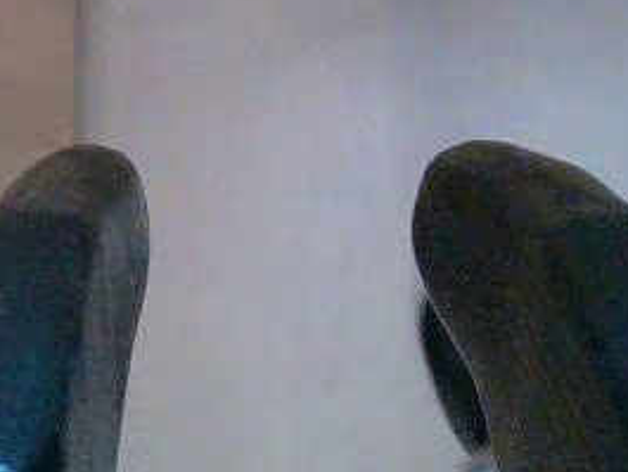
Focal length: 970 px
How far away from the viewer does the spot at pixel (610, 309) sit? ~6.9 cm
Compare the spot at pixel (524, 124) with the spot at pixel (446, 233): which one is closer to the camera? the spot at pixel (446, 233)
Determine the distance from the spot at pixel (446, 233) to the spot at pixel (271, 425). ~61.8 cm
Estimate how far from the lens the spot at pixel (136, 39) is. ~69.6 cm
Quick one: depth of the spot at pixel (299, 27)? ~68.3 cm
